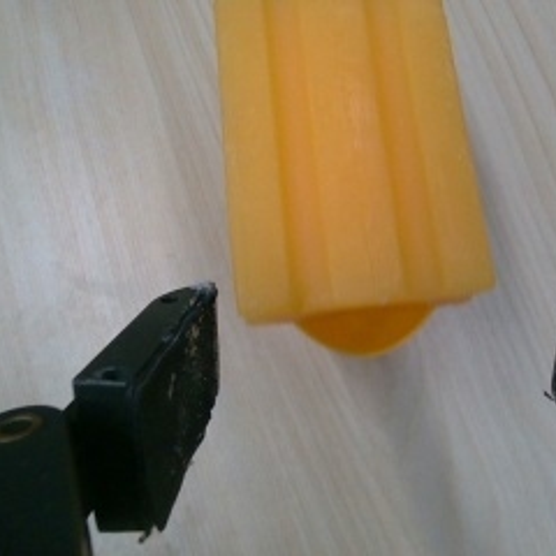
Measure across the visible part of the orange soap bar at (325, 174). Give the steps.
Physical size ≈ 6.9 cm
Edges: (228, 181), (471, 165)
Apparent size = √((471 - 228)² + (181 - 165)²) = 244 px
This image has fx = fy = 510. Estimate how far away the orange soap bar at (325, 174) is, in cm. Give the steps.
Depth = focal length × physical size / apparent size = 510 × 6.9 / 244 = 14.4 cm
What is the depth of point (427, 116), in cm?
14.6
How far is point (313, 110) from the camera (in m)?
0.145
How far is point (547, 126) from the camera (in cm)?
24.7
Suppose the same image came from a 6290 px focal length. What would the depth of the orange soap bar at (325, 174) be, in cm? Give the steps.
Depth = focal length × physical size / apparent size = 6290 × 6.9 / 244 = 177.9 cm
